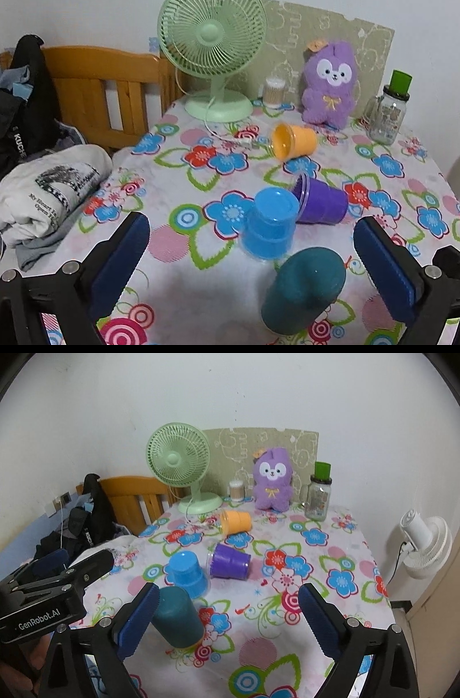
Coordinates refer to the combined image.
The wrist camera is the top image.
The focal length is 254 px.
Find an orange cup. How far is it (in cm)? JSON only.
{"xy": [294, 140], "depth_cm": 44.6}
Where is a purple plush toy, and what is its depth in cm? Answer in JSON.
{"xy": [330, 84], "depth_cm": 58.7}
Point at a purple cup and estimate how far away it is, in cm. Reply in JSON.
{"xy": [320, 199], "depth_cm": 32.6}
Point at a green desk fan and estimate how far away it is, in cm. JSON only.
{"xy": [212, 49], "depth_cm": 46.1}
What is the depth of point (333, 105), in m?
0.597
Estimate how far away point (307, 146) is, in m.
0.478
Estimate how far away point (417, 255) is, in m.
0.306
